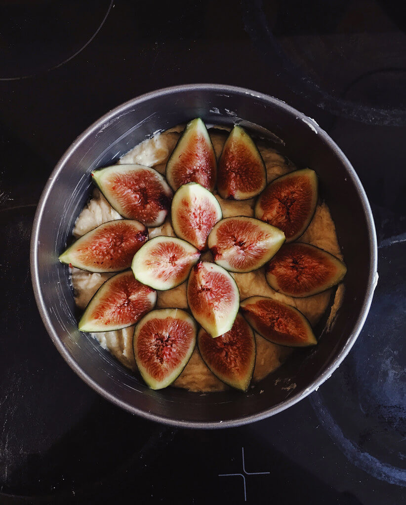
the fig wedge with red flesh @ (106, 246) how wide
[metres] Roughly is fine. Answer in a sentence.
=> From the image, the width of the fig wedge with red flesh @ (106, 246) is estimated at 0.03 m.
